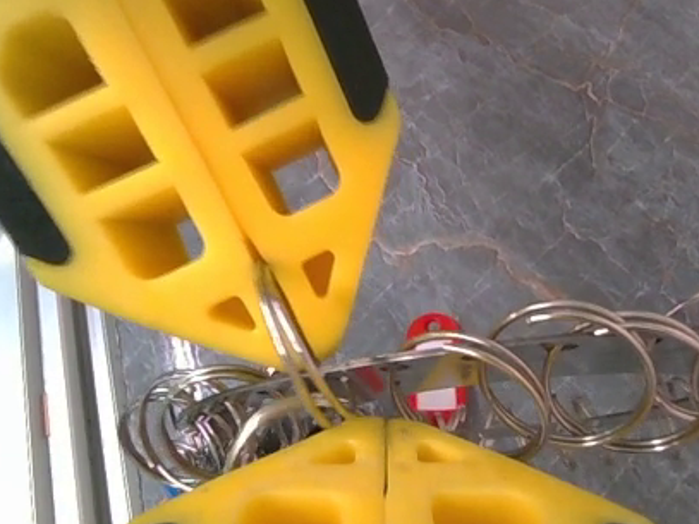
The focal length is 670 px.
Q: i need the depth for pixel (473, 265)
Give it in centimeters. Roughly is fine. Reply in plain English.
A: Maybe 28 centimeters.
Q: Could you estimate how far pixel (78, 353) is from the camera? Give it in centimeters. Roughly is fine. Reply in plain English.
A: Somewhere near 31 centimeters.
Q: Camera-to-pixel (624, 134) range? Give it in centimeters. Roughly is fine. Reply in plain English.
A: Close to 29 centimeters.
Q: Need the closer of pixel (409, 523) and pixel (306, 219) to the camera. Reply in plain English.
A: Pixel (409, 523), I think.
